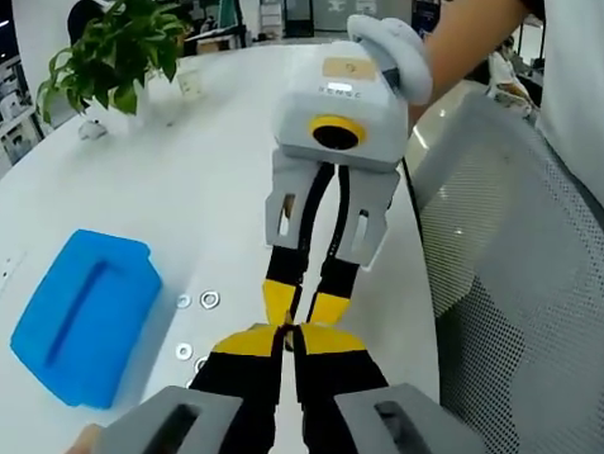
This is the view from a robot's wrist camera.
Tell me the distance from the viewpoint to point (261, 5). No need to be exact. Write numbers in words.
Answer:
four hundred fifty centimetres
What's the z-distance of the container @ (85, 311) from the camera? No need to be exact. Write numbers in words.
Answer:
twenty-one centimetres
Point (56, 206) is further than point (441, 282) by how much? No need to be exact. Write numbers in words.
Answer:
eight centimetres
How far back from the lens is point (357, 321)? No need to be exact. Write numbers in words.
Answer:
twenty-two centimetres
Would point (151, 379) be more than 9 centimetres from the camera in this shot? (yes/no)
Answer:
yes
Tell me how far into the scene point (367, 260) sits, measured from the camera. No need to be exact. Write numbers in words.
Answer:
sixteen centimetres
